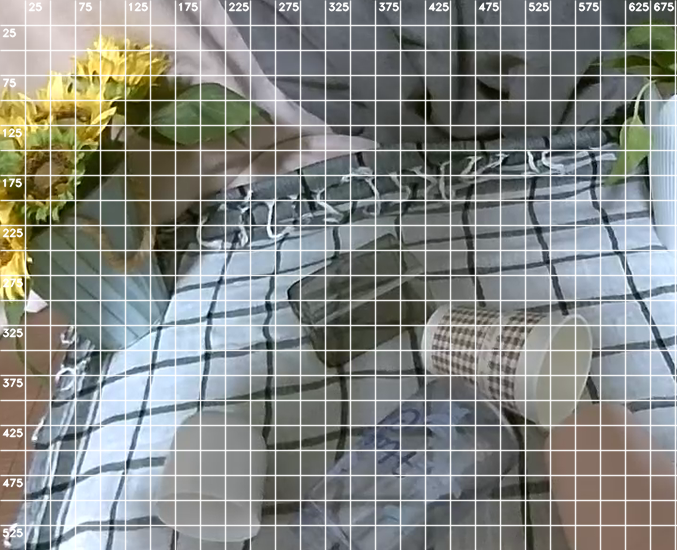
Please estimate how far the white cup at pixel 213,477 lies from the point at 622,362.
27.8 cm

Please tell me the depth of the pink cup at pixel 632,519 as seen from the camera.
21.3 cm

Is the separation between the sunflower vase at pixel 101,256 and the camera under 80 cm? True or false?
true

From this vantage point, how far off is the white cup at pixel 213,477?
31.6 cm

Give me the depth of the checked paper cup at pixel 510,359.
31.7 cm

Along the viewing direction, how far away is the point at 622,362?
35.9 cm

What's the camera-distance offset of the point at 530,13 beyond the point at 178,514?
10.4 cm

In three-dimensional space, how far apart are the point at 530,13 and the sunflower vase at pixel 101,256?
40.7 cm

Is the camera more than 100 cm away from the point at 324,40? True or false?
false

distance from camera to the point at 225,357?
48.5 cm

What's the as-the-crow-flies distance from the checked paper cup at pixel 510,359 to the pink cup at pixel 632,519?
12.2 cm

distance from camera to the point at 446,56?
51.2 cm

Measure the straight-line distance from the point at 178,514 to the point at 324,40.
40.2 cm

